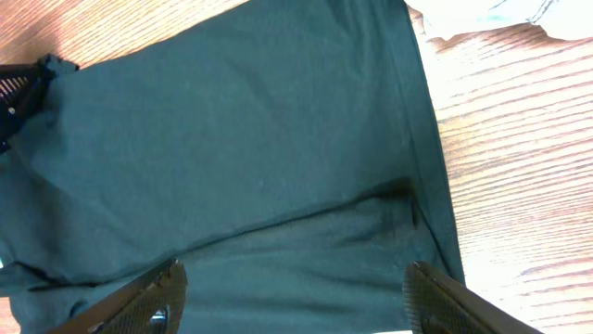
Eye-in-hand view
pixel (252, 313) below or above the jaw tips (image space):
Below.
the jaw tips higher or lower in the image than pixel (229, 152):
Lower.
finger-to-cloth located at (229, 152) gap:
22.1 cm.
